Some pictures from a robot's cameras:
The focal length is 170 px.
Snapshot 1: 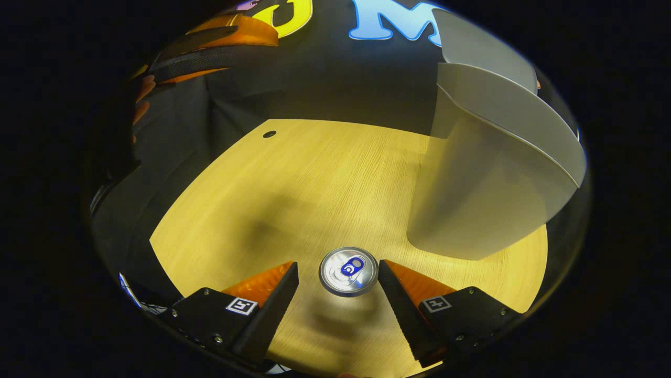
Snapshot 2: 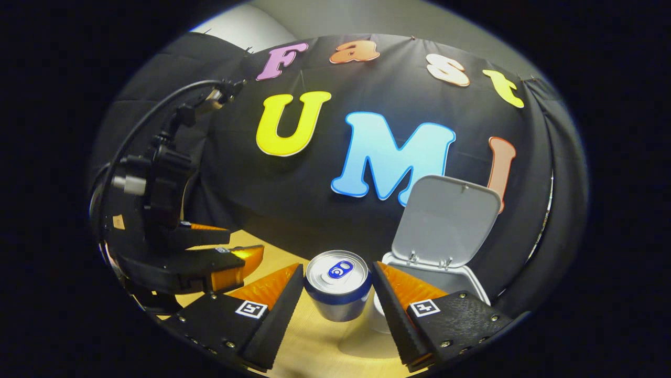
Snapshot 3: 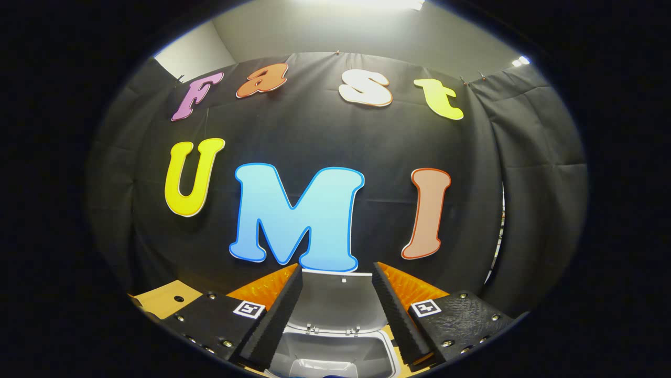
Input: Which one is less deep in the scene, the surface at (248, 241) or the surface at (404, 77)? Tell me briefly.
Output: Looks like the surface at (248, 241).
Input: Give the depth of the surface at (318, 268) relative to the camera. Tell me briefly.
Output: It's about 35.3 cm away.
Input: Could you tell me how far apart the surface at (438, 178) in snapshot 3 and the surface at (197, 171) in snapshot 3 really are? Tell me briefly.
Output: I'd say 70.5 cm.
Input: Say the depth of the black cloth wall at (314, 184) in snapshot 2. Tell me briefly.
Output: Around 51.1 cm.
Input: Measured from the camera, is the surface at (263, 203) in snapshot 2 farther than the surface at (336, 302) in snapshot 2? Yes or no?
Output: yes
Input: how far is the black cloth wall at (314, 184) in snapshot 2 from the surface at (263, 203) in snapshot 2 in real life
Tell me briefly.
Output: Estimated: 21.9 cm.
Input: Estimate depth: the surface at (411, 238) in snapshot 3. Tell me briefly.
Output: It's about 38.6 cm away.
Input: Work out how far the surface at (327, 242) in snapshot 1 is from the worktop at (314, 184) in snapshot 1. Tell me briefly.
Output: About 14.0 cm.
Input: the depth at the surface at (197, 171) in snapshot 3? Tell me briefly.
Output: Somewhere near 37.4 cm.
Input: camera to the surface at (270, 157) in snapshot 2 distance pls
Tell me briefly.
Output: About 54.4 cm from the camera.
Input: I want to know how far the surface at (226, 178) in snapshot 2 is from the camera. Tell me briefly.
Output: I'd estimate 59.8 cm.
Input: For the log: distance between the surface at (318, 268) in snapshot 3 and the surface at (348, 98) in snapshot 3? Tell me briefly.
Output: About 54.2 cm.
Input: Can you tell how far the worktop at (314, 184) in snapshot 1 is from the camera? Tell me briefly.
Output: The depth is 34.0 cm.
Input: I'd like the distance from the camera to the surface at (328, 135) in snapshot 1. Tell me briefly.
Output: Looks like 45.2 cm.
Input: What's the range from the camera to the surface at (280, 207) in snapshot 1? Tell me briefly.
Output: Close to 31.0 cm.
